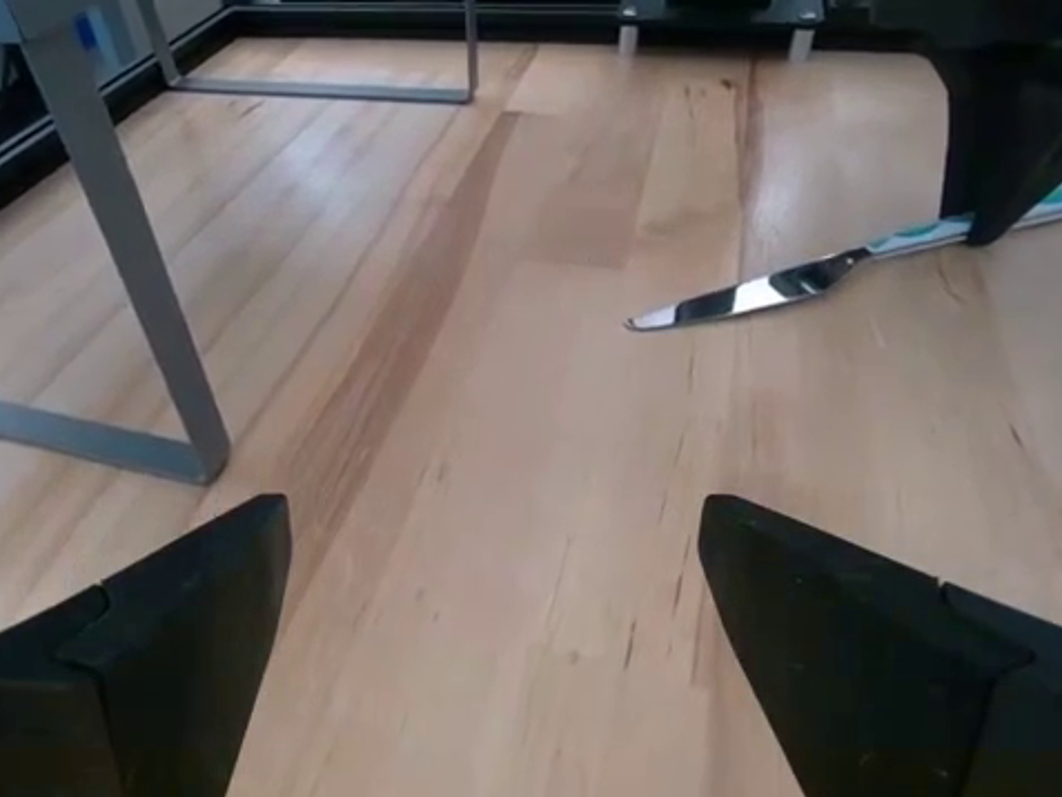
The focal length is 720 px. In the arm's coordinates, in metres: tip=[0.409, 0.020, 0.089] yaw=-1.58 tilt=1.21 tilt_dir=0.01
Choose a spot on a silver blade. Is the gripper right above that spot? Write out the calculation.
Silver blade: at (746, 294)
Going straight down, the gripper lands at: (502, 782)
Error right in the picture ≈ 0.109 m
Error up in the picture ≈ 0.176 m
Picture right, in the arm's axes = (cos(yaw), sin(yaw)) = (cos(-1.58), sin(-1.58)) = (-0.009, -1.000)
Picture up, in the arm's axes = (-sin(yaw), cos(yaw)) = (1.000, -0.009)
Move = error right × picture right + error up × picture up = 0.109 × (-0.009, -1.000) + 0.176 × (1.000, -0.009) = (0.175, -0.111) m
Target = tip + move = (0.409, 0.020) + (0.175, -0.111) = (0.584, -0.091) m
Distance to move = √(0.175² + (-0.111)²) = 0.207 m
Lined up (within 0.02 m)? 0.207 ≥ 0.02, so no
